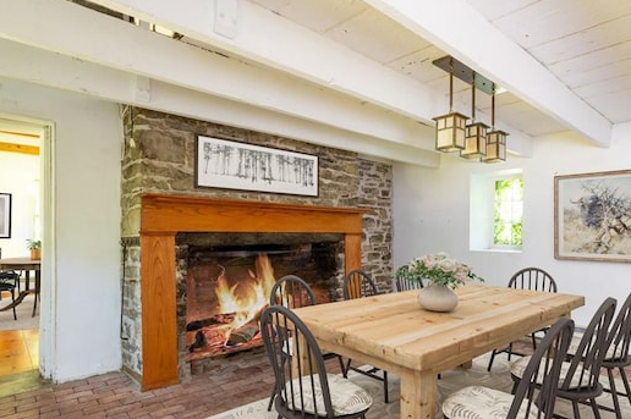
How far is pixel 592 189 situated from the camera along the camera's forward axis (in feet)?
12.8

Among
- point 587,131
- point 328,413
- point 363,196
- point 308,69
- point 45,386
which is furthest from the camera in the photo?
point 363,196

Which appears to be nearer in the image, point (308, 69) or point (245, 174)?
point (308, 69)

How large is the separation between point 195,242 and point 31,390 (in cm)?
161

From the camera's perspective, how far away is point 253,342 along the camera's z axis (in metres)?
3.65

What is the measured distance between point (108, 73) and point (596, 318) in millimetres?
2953

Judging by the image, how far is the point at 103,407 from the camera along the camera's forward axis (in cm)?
244

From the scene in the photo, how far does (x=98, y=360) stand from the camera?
2964 mm

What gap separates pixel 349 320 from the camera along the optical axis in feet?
6.65

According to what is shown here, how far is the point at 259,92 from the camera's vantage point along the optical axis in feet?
8.42

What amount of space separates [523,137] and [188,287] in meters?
3.71

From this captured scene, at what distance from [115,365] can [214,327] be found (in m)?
0.85

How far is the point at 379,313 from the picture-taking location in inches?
87.9

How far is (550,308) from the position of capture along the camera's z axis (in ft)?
7.92

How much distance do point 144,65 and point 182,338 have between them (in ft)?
6.67

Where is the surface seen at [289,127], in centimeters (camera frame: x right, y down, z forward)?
(-24, -72, 339)

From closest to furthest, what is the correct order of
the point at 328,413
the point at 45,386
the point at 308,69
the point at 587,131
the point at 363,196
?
1. the point at 328,413
2. the point at 308,69
3. the point at 45,386
4. the point at 587,131
5. the point at 363,196

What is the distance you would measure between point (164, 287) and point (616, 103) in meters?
3.92

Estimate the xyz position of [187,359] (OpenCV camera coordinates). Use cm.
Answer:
(-104, 122, 298)

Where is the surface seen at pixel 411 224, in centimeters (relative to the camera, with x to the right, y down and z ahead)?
(132, 21, 539)

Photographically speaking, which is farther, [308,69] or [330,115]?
[330,115]

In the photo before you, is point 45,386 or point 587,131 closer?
point 45,386

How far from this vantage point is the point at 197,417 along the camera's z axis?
92.7 inches
